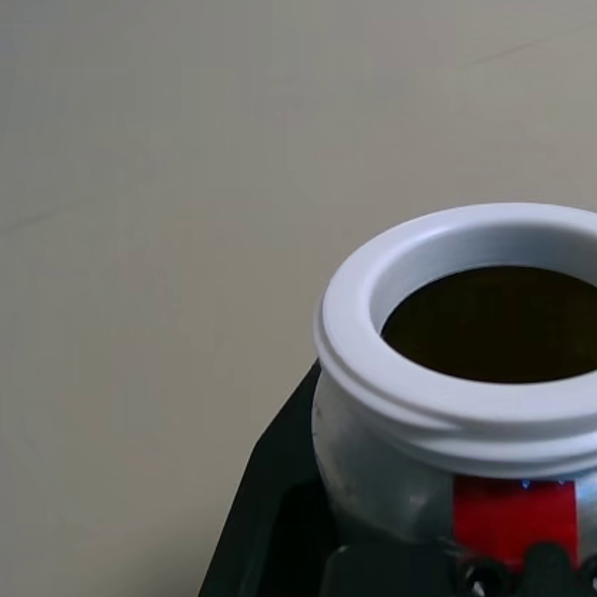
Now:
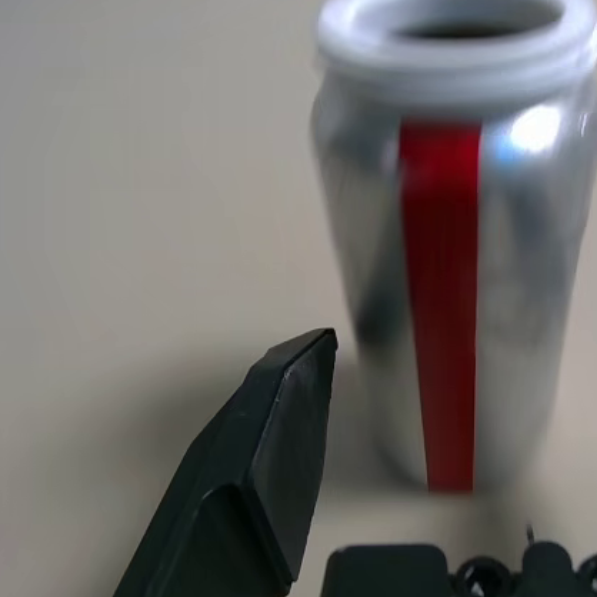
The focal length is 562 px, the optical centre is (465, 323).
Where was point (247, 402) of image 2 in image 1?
on the gripper
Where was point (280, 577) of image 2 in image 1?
on the gripper
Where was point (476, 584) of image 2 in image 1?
on the gripper
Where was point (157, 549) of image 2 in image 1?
on the gripper
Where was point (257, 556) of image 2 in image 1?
on the gripper
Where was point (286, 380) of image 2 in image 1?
on the gripper
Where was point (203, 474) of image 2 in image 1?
on the gripper
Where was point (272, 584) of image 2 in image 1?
on the gripper
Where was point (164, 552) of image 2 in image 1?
on the gripper
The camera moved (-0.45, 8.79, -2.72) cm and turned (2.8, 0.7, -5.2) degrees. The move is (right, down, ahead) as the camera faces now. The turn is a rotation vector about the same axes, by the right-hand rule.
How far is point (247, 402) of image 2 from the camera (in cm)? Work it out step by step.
Match in image 1: it moves with the camera, so can't triangulate
Estimated depth ≈ 9.1 cm
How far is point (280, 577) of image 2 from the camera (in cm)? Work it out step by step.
Match in image 1: it moves with the camera, so can't triangulate
Estimated depth ≈ 8.7 cm
